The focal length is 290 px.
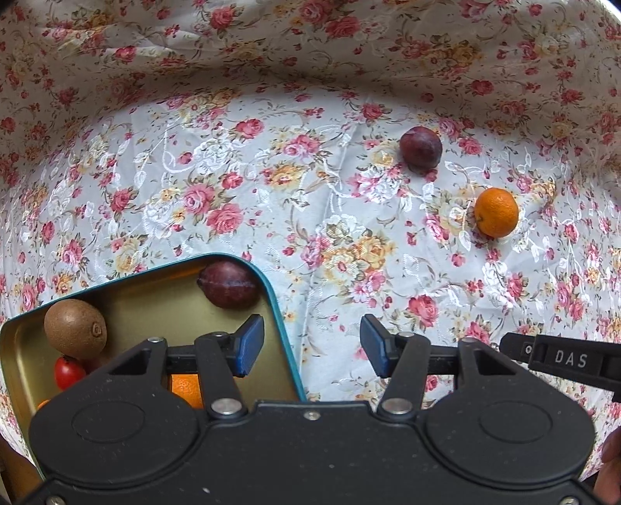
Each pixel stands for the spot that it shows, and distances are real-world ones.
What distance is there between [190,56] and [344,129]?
0.17m

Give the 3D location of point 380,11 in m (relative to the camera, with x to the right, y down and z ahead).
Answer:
(0.058, -0.207, 0.179)

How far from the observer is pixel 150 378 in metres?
0.07

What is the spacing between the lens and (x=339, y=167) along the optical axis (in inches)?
9.31

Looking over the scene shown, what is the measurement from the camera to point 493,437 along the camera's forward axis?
1.70 inches

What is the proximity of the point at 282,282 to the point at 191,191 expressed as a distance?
11.1 centimetres

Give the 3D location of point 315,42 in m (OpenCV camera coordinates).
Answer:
(0.002, -0.198, 0.220)

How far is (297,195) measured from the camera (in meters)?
0.23

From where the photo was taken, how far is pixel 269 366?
200 mm

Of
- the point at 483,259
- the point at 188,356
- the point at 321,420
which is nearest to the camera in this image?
the point at 321,420

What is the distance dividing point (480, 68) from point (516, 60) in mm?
42

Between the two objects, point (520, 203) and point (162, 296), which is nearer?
point (162, 296)

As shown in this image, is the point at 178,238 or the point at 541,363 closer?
the point at 541,363

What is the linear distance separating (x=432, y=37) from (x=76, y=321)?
0.38 metres

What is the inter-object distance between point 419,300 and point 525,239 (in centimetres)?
14.1

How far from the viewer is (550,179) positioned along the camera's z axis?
0.806ft

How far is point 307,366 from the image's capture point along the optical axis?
0.659 ft

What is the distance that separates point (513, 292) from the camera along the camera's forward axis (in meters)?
0.22

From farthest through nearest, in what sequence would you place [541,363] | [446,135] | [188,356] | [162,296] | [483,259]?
[446,135]
[483,259]
[162,296]
[541,363]
[188,356]

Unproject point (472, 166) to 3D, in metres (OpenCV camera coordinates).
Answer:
(0.159, -0.087, 0.249)

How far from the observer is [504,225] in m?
0.20

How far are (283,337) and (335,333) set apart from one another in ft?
0.17

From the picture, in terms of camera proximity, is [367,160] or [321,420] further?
[367,160]
